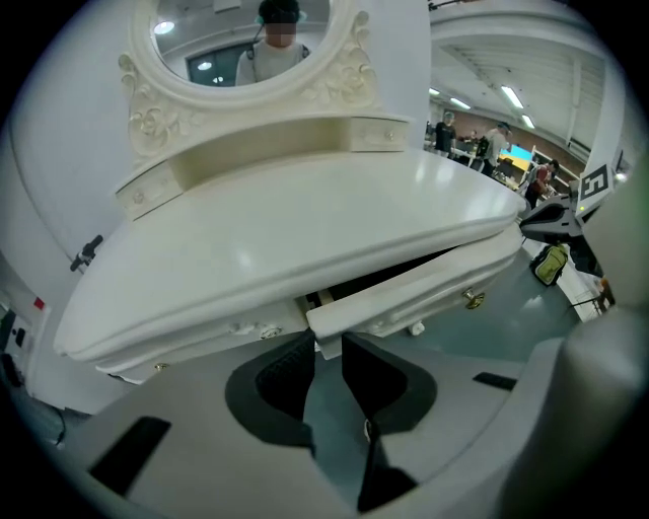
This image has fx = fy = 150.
| the spot at pixel <426, 248> → the spot at pixel <306, 220> length (cm) | 9.7 |
| the spot at pixel <215, 202> → the spot at pixel <393, 245> length (cm) | 21.8 |
| the spot at pixel <218, 250> → the spot at pixel <232, 191> length (cm) | 13.5 |
| camera distance the spot at pixel <215, 202> minus the spot at pixel <393, 245> (cm) | 7.3 |
| depth to the spot at pixel <228, 193> (cm) | 18.7 |
| viewer distance to the spot at pixel <426, 248> (cm) | 10.5 |
| depth to the spot at pixel <218, 250> (cm) | 10.6 |
